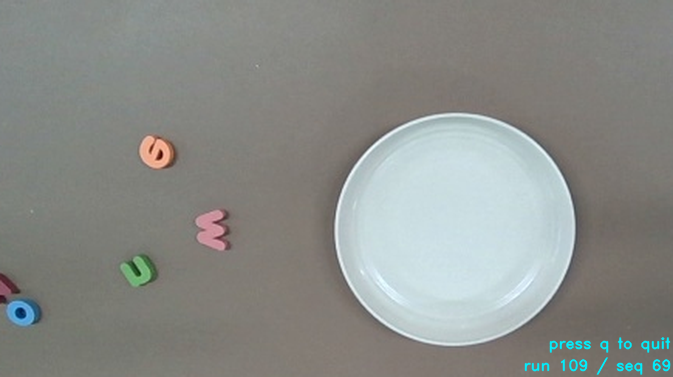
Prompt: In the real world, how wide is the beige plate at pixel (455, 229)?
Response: ~19.8 cm

